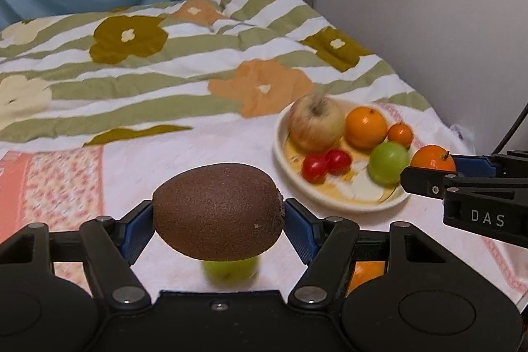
1. Would you be wrong to say the green fruit at (389,163) is in neither the centre nor the right of the picture?
yes
2. To help someone find the apple at (314,124), should I tell them to look right of the brown kiwi at (219,211) in the image?
yes
3. Would the brown kiwi at (219,211) need a longer hook than the apple at (314,124) to pull it in to the camera?
no
4. Suppose the apple at (314,124) gets towed away from the small mandarin at (400,134). Which side of the apple at (314,124) is at the front, left or right?
left
5. If y grows downward from the top of the photo, does the brown kiwi at (219,211) have a smaller y than the apple at (314,124)?
no
6. Would the green fruit at (389,163) be on the right or left hand side of a person looking over the camera's shoulder?
right
